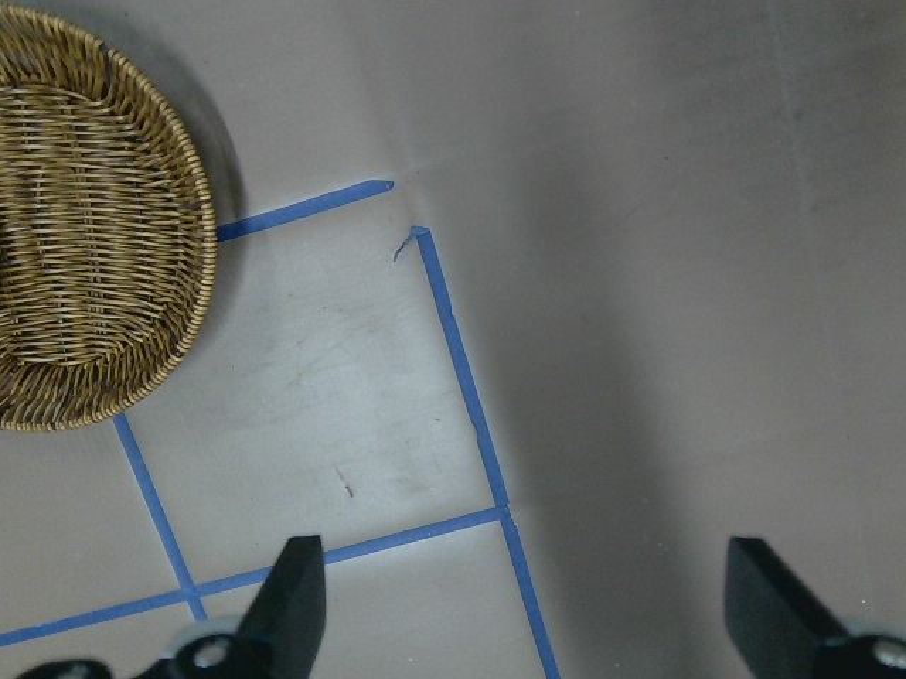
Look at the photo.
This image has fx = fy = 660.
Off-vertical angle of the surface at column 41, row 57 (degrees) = 42
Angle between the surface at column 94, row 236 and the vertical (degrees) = 89
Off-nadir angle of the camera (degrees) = 11
